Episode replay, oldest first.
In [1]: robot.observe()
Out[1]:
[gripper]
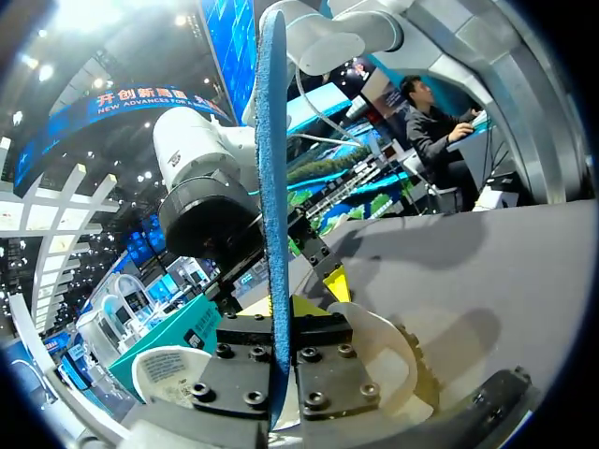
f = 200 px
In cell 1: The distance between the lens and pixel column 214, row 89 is 13 ft.
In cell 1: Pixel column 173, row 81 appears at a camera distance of 10 ft.
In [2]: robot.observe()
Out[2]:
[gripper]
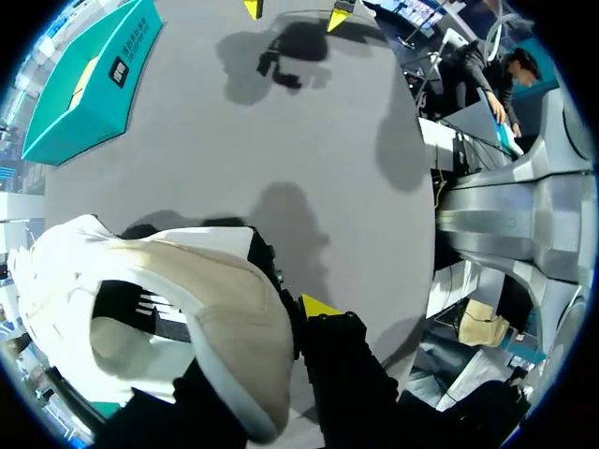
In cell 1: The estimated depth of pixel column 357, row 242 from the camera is 2 ft.
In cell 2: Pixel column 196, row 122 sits 1 ft from the camera.
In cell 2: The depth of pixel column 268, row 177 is 1 ft.
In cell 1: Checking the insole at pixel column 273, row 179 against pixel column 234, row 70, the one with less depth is the insole at pixel column 273, row 179.
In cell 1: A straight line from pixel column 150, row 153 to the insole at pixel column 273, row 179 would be 19 ft long.
